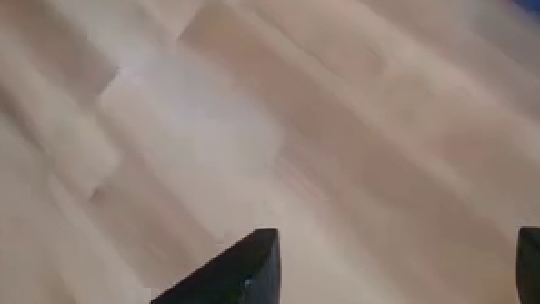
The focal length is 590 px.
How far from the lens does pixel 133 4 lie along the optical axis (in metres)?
0.448

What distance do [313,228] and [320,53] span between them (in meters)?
0.111

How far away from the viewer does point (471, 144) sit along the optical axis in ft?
1.042

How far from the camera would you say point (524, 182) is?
300mm

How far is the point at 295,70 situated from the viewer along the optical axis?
37.7 centimetres

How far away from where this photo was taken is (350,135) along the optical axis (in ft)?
1.148

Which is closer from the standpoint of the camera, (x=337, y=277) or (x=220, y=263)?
(x=220, y=263)

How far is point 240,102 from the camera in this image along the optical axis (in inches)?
15.27

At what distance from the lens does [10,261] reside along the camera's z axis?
43.0 cm

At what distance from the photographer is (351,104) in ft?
1.164

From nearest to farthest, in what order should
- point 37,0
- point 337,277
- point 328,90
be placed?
point 337,277, point 328,90, point 37,0

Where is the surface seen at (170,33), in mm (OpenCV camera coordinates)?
(-68, -83, 427)

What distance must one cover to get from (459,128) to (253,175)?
0.421 feet

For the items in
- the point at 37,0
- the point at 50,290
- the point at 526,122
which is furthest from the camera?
the point at 37,0

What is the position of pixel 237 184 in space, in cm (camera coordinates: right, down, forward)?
(-1.9, 2.0, 37.3)

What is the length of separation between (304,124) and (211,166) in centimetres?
6.7

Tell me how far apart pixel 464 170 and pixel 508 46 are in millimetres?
77

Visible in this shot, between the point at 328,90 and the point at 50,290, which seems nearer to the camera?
the point at 328,90

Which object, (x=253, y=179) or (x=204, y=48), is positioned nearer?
(x=253, y=179)

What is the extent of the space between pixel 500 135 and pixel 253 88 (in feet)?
0.524

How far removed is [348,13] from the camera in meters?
0.372

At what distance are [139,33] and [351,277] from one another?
0.236 m

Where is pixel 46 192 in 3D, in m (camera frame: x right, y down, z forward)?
(-0.153, 0.028, 0.434)
